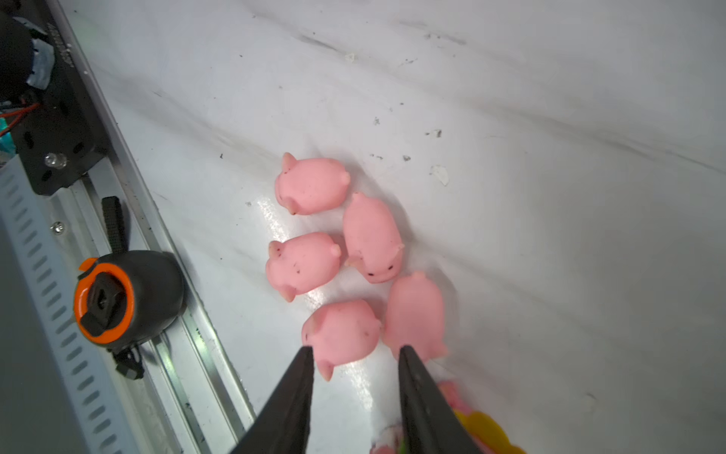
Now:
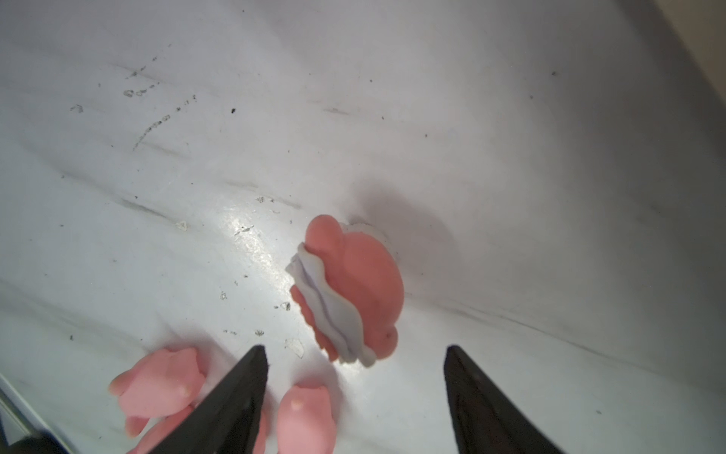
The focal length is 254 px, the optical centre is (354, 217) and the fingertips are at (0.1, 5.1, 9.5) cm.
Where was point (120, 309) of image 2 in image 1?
[275, 131]
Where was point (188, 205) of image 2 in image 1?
[359, 40]
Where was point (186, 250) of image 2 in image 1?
[349, 79]
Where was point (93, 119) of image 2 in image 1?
out of view
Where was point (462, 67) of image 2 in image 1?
out of view
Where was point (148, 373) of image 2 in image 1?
[312, 160]
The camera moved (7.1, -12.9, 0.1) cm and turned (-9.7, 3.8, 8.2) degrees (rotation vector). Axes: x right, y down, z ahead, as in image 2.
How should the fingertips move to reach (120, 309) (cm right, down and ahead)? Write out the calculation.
In image 1: (275, 131)
Lens distortion: small
With the camera's turn undone = (275, 131) rotated by (9.7, -3.8, -8.2) degrees = (233, 92)
Parallax in y = 92 − 309 = -217 px
Pixels from centre = 92 − 217 = -125 px
Depth = (focal length × move down − pixels from centre × move ahead) ÷ parallax = (254 × (-12.9) − (-125) × 0.1) ÷ (-217) = (-3276.6 − (-12.5)) ÷ (-217) = -3264.1 ÷ (-217) = 15.0 cm
Right of the camera ≈ -13.8 cm
Down from the camera ≈ 5.1 cm
From the fingertips = (right, down, depth) − fingertips = (-13.8, 5.1, 15.0) − (0.1, 5.1, 9.5) = (-13.9, 0.0, 5.5) cm
Would the fingertips close on that exact spot? no
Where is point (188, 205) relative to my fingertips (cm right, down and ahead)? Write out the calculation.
In image 1: (359, 40)
Lens distortion: small
With the camera's turn undone = (359, 40) rotated by (9.7, -3.8, -8.2) degrees = (309, -32)
Parallax in y = -32 − 205 = -237 px
Pixels from centre = -32 − 217 = -249 px
Depth = (focal length × move down − pixels from centre × move ahead) ÷ parallax = (254 × (-12.9) − (-249) × 0.1) ÷ (-237) = (-3276.6 − (-24.9)) ÷ (-237) = -3251.7 ÷ (-237) = 13.7 cm
Right of the camera = (x − centre x) × depth ÷ focal length = (188 − 354) × 13.7 ÷ 254 = -9.0 cm
Down from the camera = (y − centre y) × depth ÷ focal length = (205 − 217) × 13.7 ÷ 254 = -0.6 cm
From the fingertips = (right, down, depth) − fingertips = (-9.0, -0.6, 13.7) − (0.1, 5.1, 9.5) = (-9.1, -5.7, 4.2) cm
Would the fingertips close on that exact spot? no
